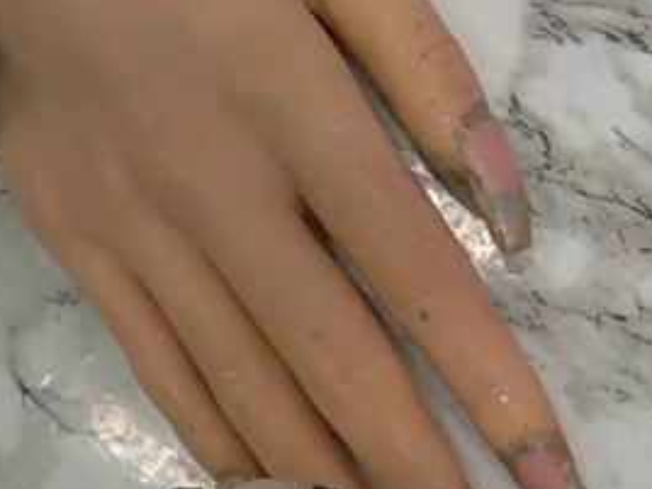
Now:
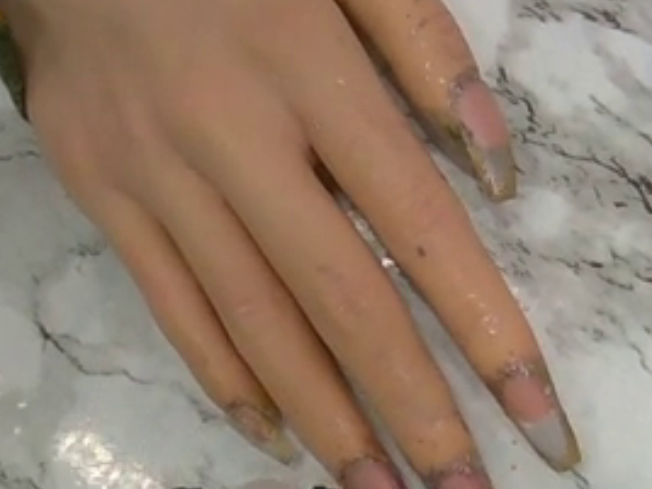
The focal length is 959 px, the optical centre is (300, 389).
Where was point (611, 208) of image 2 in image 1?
[637, 254]
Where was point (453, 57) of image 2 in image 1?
[459, 91]
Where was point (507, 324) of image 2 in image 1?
[520, 393]
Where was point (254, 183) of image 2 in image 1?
[238, 240]
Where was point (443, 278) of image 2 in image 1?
[450, 344]
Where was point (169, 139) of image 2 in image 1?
[144, 191]
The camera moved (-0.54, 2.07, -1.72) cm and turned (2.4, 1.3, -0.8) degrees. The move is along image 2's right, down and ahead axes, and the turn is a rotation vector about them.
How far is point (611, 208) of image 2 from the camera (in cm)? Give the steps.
Same point in image 1: (637, 254)
Lens distortion: small
Corrected for the turn = (637, 254) rotated by (-2.4, -1.3, 0.8) degrees = (613, 300)
Parallax in y = 300 − 208 = 92 px
Pixels from centre = 300 − 389 = -89 px
Depth = (focal length × move down − pixels from centre × move ahead) / parallax = (959 × 2.07 − (-89) × (-1.72)) / 92 = (1985.13 − 153.08) / 92 = 1832.05 / 92 = 19.9 cm
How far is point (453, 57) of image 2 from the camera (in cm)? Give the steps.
Same point in image 1: (459, 91)
Lens distortion: small
Corrected for the turn = (459, 91) rotated by (-2.4, -1.3, 0.8) degrees = (439, 138)
Parallax in y = 138 − 57 = 81 px
Pixels from centre = 138 − 389 = -251 px
Depth = (focal length × move down − pixels from centre × move ahead) / parallax = (959 × 2.07 − (-251) × (-1.72)) / 81 = (1985.13 − 431.72) / 81 = 1553.41 / 81 = 19.2 cm
